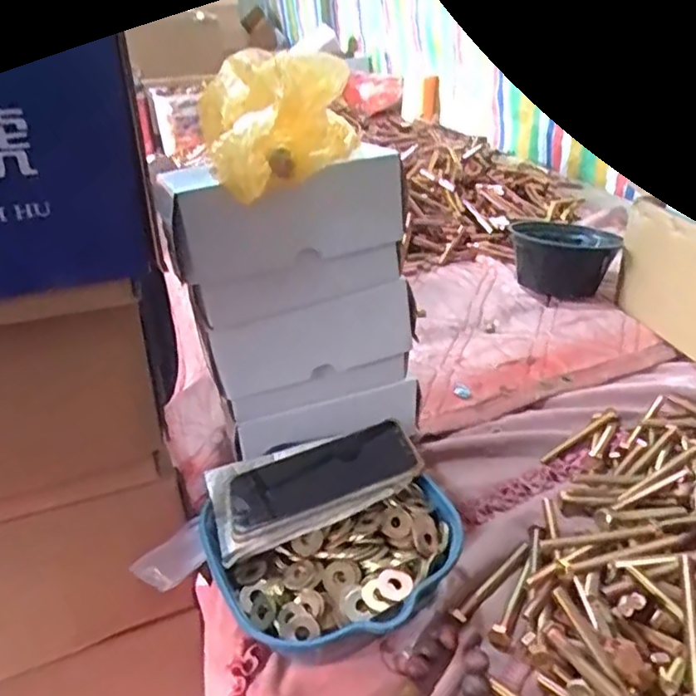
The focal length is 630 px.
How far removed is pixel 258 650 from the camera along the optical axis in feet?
1.578

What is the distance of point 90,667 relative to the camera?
583 millimetres

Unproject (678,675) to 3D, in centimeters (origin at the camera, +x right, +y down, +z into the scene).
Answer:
(20.5, 20.3, 39.0)

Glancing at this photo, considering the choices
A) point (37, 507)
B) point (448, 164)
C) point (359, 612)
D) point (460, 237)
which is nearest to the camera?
point (359, 612)

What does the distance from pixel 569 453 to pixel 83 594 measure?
1.584ft

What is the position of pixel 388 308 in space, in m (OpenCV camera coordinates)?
(0.035, -0.034, 0.548)

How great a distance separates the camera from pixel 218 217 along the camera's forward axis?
43.4cm

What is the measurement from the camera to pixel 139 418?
0.484 metres

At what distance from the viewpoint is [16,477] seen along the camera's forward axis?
447mm

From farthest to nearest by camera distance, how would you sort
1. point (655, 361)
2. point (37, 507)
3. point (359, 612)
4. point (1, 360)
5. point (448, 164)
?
point (448, 164), point (655, 361), point (37, 507), point (359, 612), point (1, 360)

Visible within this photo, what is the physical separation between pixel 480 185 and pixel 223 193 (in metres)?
0.850

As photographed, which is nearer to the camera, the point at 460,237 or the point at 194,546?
the point at 194,546

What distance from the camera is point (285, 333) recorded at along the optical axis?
518 mm

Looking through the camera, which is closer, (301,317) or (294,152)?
(294,152)

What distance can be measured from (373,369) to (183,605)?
0.305 m

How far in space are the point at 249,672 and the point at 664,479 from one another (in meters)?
0.404

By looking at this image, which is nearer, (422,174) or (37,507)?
(37,507)

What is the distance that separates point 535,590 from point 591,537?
6.9 cm

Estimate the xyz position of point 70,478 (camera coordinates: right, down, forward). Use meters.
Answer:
(-0.209, 0.098, 0.474)

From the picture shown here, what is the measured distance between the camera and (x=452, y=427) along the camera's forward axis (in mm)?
702

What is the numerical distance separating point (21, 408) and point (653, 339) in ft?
2.458

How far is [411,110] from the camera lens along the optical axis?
6.199 ft

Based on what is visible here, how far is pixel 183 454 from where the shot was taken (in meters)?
0.665
